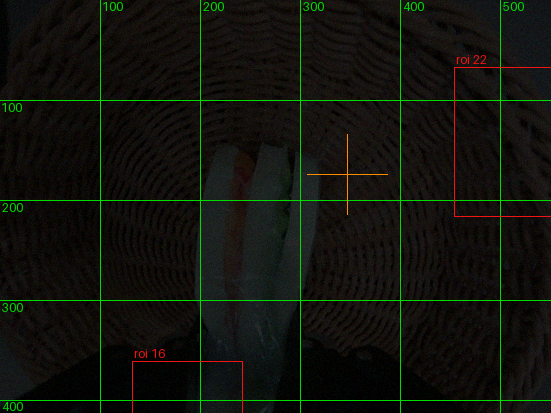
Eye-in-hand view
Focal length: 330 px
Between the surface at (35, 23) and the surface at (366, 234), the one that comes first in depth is the surface at (35, 23).
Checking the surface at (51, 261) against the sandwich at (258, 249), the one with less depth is the sandwich at (258, 249).
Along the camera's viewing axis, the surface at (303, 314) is twenty centimetres out.
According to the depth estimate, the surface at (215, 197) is fourteen centimetres from the camera.
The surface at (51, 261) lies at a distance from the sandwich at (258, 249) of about fifteen centimetres.
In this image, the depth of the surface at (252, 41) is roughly sixteen centimetres.
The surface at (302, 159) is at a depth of sixteen centimetres.
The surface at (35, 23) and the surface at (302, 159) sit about twelve centimetres from each other.
